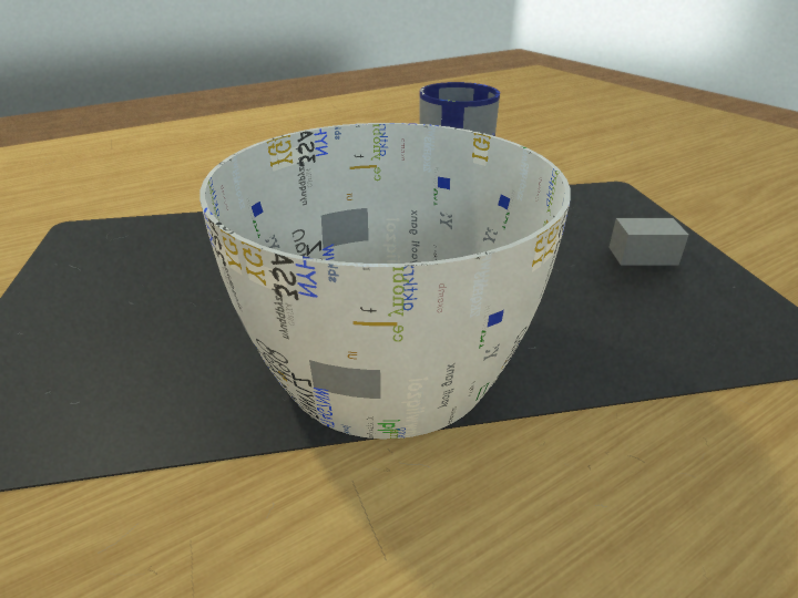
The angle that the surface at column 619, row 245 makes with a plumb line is 0 deg.
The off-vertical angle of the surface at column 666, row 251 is 0 deg.
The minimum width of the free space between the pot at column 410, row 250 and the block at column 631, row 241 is 123 mm.
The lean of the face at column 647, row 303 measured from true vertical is 90 deg.
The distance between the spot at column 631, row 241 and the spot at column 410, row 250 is 157 mm.
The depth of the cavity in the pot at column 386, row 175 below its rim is 102 mm.
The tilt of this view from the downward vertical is 56 deg.
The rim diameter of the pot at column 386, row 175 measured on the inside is 152 mm.
